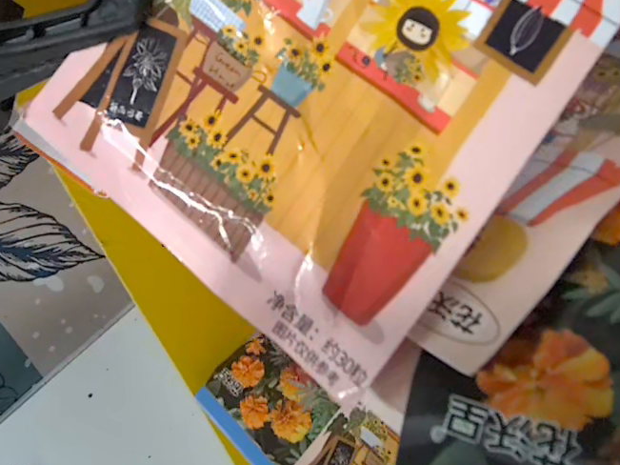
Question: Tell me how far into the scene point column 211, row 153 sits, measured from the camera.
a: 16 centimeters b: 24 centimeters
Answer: a

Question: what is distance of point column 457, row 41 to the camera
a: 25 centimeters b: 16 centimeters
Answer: b

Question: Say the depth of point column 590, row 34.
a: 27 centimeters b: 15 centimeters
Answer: b

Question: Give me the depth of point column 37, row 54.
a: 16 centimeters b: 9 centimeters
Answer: a

